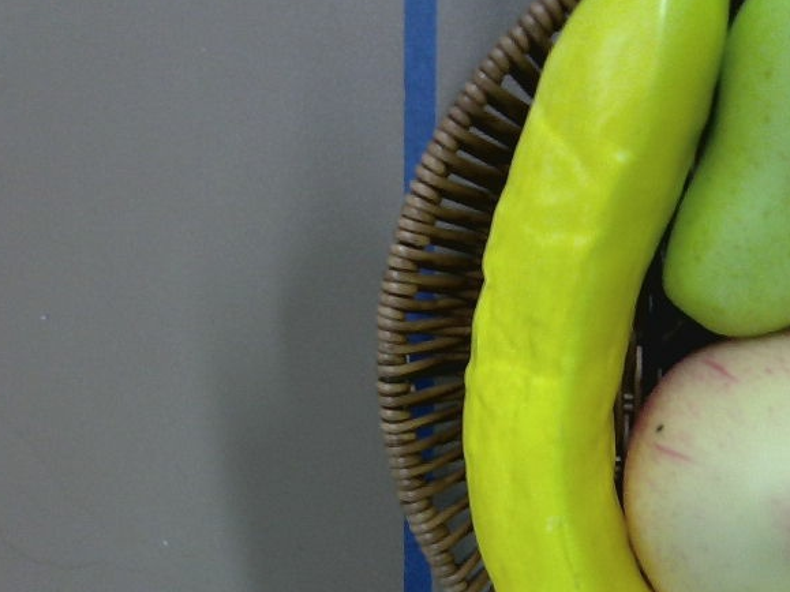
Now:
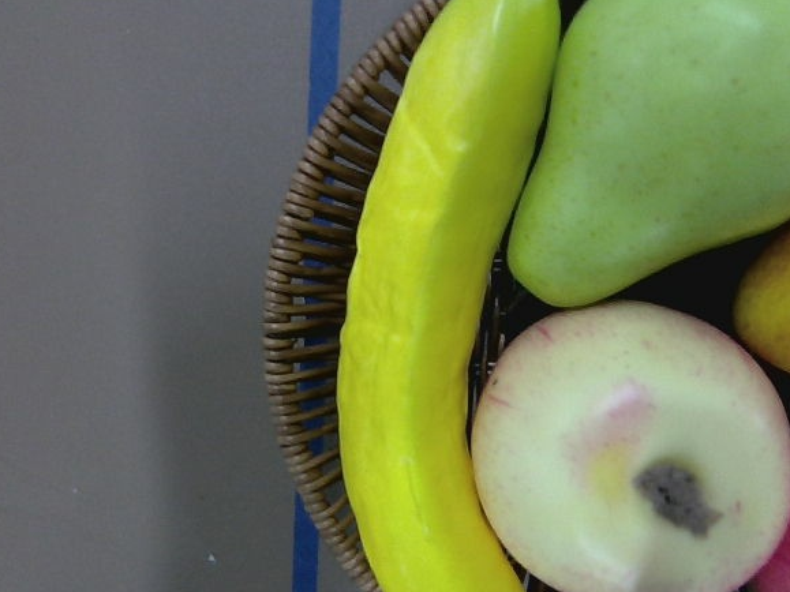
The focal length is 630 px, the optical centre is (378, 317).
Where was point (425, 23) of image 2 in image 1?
[559, 16]
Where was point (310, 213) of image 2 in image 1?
[426, 240]
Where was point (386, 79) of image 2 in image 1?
[510, 84]
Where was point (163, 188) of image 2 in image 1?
[247, 218]
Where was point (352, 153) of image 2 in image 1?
[470, 170]
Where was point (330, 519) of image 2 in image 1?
[462, 583]
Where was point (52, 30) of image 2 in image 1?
[122, 56]
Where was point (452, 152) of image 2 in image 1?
[609, 163]
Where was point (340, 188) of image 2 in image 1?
[456, 210]
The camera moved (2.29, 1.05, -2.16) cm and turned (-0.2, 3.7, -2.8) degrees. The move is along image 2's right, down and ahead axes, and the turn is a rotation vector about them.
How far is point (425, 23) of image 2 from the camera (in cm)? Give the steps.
In image 1: (559, 16)
Lens distortion: small
Corrected for the turn = (559, 16) rotated by (0.2, -3.7, 2.8) degrees = (530, 27)
Disparity in x = 530 - 425 = 105 px
Pixels from centre = 530 - 378 = 152 px
Depth = (focal length * move right - pixels from centre * move ahead) / disparity = (630 * 2.29 - 152 * (-2.16)) / 105 = (1442.7 - (-328.32)) / 105 = 1771.02 / 105 = 16.9 cm
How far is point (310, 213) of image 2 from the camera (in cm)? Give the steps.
In image 1: (426, 240)
Lens distortion: small
Corrected for the turn = (426, 240) rotated by (0.2, -3.7, 2.8) degrees = (389, 239)
Disparity in x = 389 - 310 = 79 px
Pixels from centre = 389 - 378 = 11 px
Depth = (focal length * move right - pixels from centre * move ahead) / disparity = (630 * 2.29 - 11 * (-2.16)) / 79 = (1442.7 - (-23.76)) / 79 = 1466.46 / 79 = 18.6 cm
